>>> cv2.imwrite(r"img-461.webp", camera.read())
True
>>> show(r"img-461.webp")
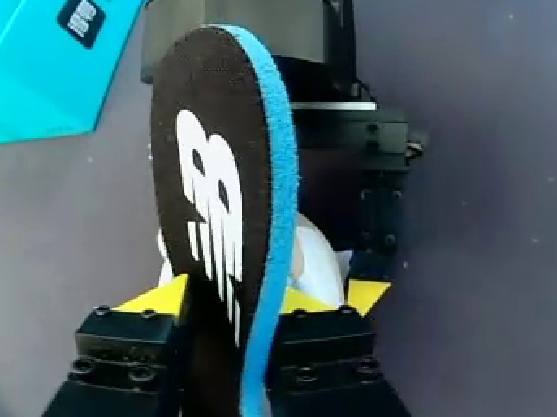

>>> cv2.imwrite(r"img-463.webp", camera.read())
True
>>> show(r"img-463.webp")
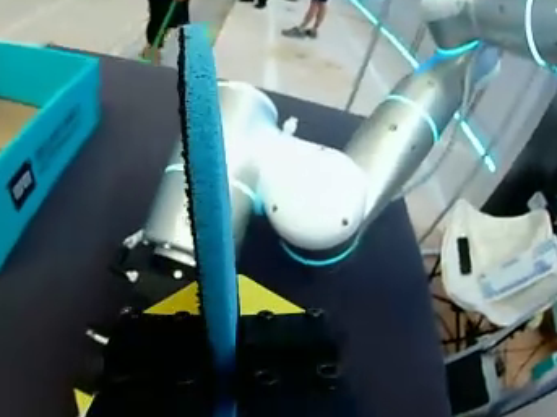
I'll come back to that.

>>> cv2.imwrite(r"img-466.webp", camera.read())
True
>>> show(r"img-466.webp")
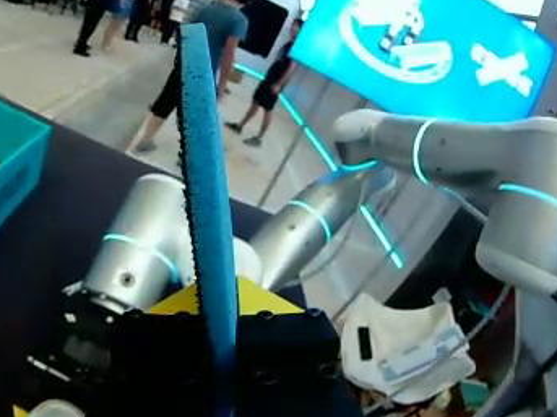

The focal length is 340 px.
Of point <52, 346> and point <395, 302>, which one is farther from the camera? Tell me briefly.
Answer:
Point <395, 302>, it's more distant.
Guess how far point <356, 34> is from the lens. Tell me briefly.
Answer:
Looks like 126.1 cm.
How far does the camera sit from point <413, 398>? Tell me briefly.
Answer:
It's roughly 113.7 cm from the lens.
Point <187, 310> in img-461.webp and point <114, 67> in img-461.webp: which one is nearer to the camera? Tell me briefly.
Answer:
The nearer one is point <187, 310> in img-461.webp.
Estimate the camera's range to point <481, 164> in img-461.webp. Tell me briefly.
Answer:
19.7 cm.
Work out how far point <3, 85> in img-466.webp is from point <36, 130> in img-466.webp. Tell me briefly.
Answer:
Close to 263.6 cm.
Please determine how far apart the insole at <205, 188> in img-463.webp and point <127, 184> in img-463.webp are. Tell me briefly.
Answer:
Roughly 49.1 cm in a straight line.
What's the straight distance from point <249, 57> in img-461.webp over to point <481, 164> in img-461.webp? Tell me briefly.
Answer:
It's about 19.6 cm.
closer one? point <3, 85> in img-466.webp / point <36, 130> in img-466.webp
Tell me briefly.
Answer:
Point <36, 130> in img-466.webp, it seems.
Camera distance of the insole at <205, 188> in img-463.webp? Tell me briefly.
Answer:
About 7.6 cm from the camera.
